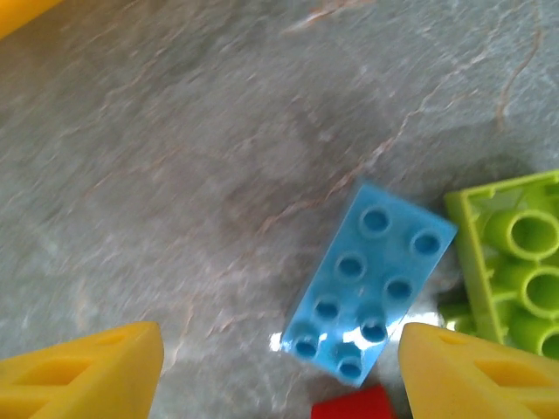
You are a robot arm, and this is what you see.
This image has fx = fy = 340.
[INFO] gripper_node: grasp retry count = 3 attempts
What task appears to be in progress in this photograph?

A gripper appears to be positioned to pick up a toy building brick.

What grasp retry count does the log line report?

The log line reports a grasp retry count of 3 attempts.

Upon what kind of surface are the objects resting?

The objects are resting on a grey, stone-like surface with pale and brownish veins.

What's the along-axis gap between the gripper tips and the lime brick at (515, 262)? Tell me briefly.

Looks like 0.7 in.

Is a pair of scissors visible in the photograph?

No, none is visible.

